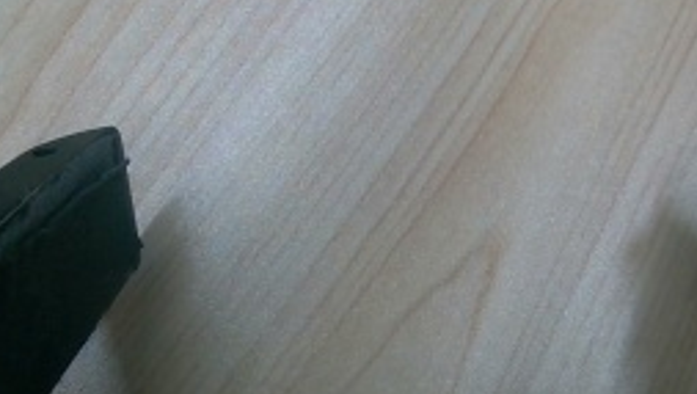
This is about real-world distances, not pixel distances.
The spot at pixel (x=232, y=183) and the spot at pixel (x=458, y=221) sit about 3.8 centimetres from each other.
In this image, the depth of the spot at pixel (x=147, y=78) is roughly 10.9 centimetres.
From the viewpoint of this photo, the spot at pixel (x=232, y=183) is 10.2 centimetres away.
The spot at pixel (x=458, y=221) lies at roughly 9.8 centimetres from the camera.
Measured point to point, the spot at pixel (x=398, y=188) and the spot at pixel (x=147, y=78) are 5.0 centimetres apart.
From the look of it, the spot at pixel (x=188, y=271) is 9.7 centimetres from the camera.
